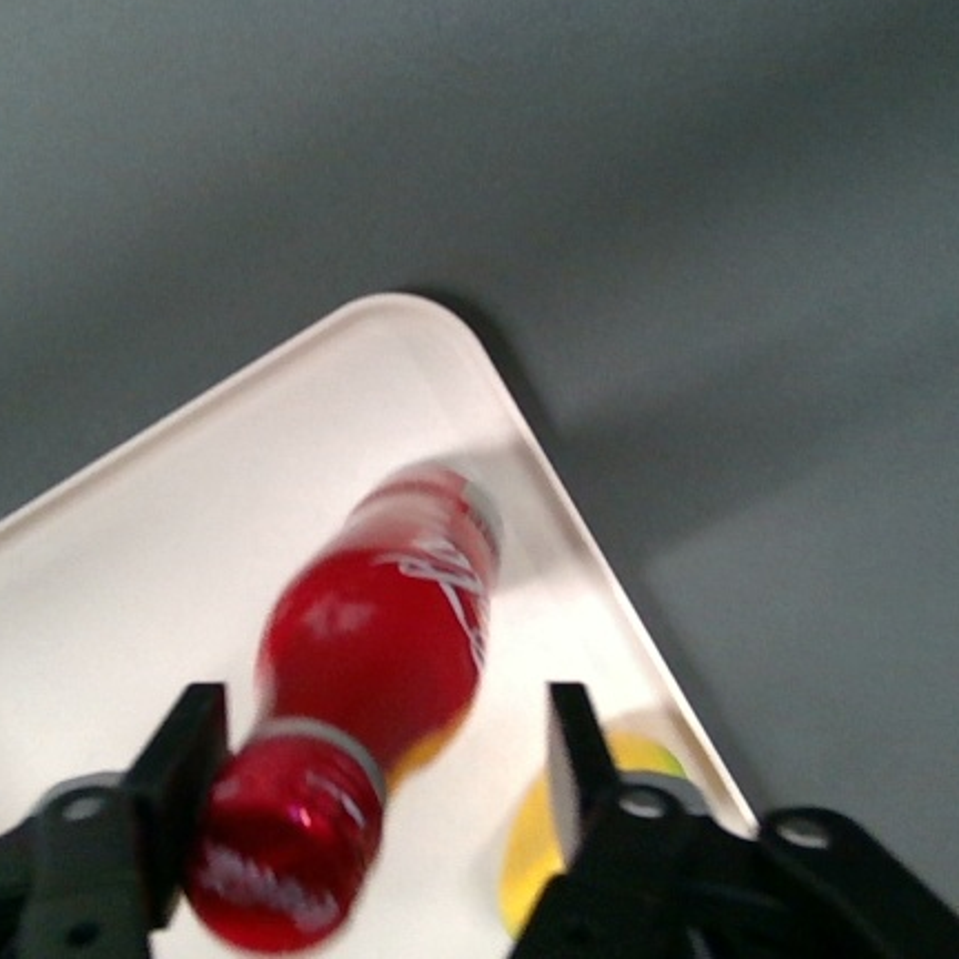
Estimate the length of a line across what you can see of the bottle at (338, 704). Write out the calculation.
Real size ≈ 3.8 cm
Edges: (257, 658), (429, 756)
Apparent size = √((429 - 257)² + (756 - 658)²) = 198 px
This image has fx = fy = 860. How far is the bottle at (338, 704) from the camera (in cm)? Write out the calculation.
Distance = focal length · real size / apparent size = 860 · 3.8 / 198 = 16.5 cm
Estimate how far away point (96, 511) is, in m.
0.311
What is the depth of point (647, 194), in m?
0.277
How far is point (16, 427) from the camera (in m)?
0.311
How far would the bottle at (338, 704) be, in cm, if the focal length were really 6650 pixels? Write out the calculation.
Distance = focal length · real size / apparent size = 6650 · 3.8 / 198 = 127.6 cm
